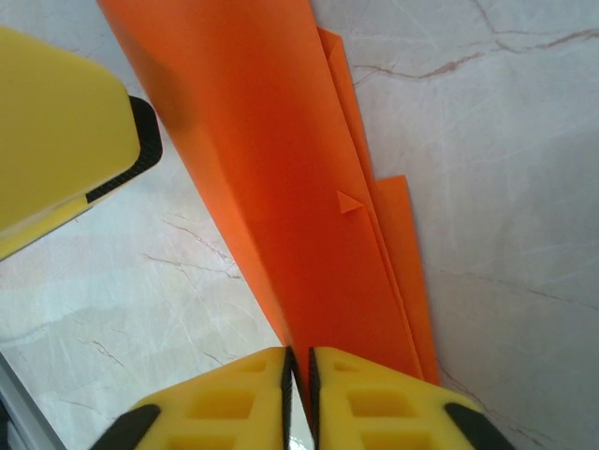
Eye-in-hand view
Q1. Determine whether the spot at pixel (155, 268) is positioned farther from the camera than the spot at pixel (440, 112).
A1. yes

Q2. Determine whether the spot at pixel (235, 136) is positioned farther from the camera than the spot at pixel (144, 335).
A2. no

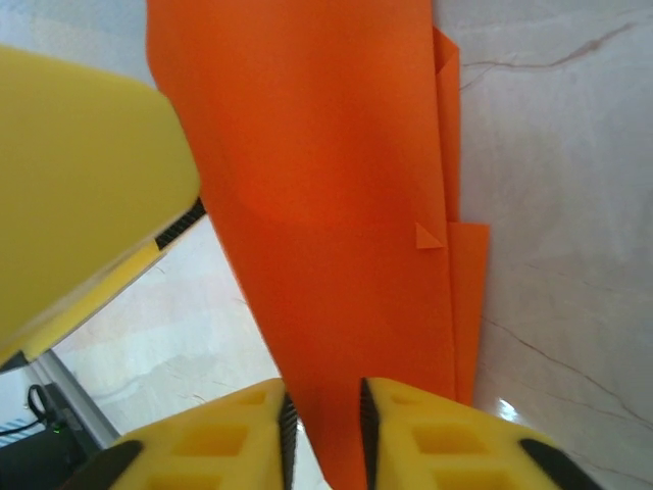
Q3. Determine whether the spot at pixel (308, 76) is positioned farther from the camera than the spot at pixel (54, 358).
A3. no

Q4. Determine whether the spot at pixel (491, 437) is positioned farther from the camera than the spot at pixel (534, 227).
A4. no

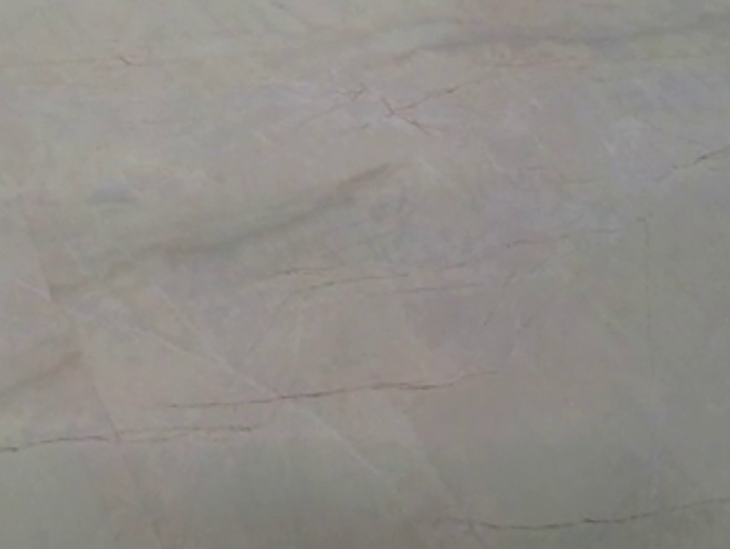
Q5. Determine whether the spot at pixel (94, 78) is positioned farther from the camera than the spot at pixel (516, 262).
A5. yes

